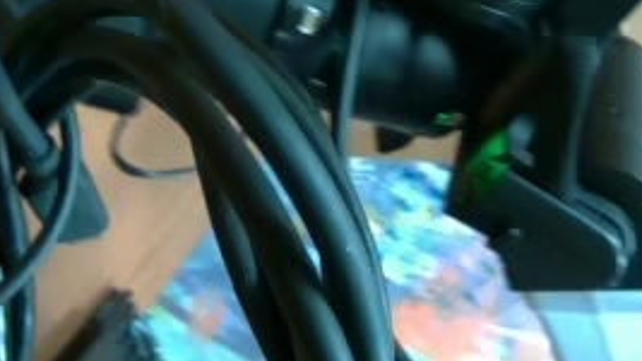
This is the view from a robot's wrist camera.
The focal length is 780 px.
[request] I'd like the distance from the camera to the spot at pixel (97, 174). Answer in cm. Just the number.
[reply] 68.8
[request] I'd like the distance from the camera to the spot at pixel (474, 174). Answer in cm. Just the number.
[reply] 23.0
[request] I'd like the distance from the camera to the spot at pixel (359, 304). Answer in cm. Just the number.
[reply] 8.6
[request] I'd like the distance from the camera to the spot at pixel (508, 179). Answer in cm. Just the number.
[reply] 22.4
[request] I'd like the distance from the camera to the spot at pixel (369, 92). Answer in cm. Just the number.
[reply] 22.6
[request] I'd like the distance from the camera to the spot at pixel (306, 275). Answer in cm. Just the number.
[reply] 8.6
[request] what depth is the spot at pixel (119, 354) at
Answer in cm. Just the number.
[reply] 69.6
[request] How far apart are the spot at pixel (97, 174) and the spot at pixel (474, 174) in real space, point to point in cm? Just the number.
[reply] 51.6
